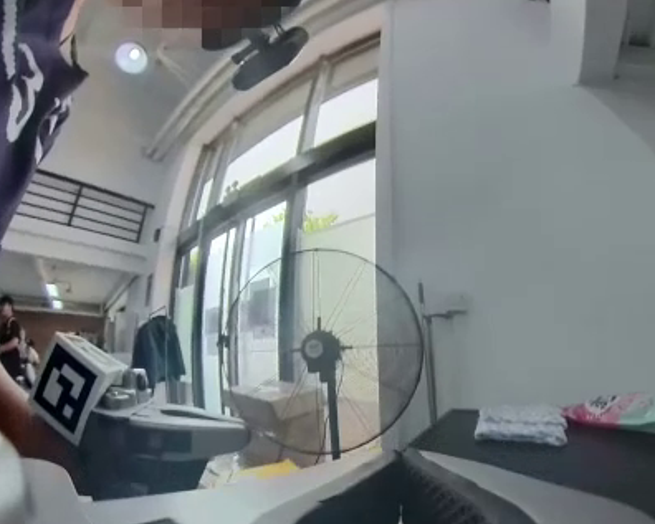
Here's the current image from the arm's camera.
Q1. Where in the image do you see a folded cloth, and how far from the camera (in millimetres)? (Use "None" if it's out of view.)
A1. (525,425), 328mm

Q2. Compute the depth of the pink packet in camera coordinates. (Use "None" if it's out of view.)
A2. 212mm

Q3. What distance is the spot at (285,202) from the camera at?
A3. 2510mm

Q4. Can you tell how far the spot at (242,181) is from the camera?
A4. 3151mm

